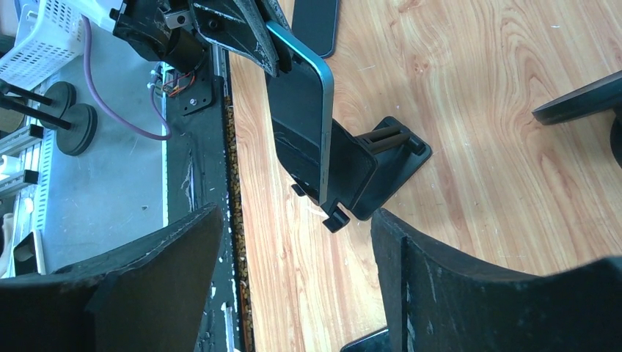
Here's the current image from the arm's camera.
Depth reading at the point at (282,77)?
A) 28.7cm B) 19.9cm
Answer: B
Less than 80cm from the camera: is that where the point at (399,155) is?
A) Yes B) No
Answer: A
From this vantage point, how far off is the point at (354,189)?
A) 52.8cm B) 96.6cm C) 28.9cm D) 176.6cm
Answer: C
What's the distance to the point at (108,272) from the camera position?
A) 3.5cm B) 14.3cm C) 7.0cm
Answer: C
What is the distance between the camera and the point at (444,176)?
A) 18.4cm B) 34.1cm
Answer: B
